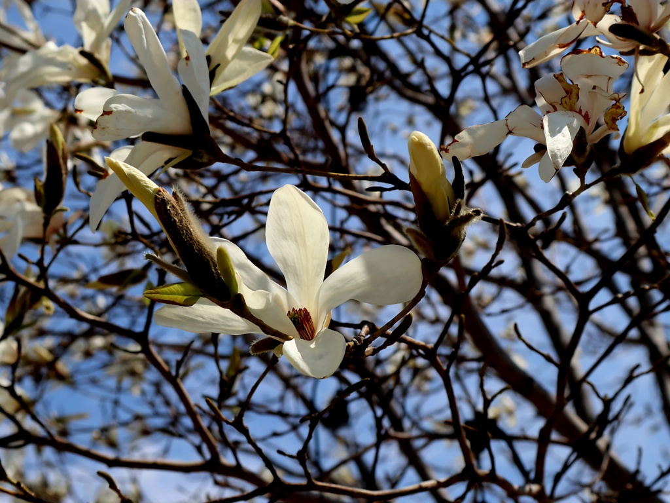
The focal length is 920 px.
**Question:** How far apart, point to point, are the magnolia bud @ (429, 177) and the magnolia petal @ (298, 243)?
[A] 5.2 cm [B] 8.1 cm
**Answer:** [A] 5.2 cm

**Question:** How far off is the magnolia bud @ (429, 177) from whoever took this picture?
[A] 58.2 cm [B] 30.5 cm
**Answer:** [B] 30.5 cm

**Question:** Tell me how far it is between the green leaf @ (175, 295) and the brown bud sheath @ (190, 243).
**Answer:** 1.8 cm

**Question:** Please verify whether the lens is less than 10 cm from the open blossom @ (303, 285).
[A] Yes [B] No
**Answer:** [B] No

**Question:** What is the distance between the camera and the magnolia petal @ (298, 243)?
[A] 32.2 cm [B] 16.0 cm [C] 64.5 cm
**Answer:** [A] 32.2 cm

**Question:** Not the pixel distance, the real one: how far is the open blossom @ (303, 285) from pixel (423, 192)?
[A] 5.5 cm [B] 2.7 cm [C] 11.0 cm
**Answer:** [A] 5.5 cm

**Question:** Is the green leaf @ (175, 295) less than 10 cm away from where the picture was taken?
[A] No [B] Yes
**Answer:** [A] No

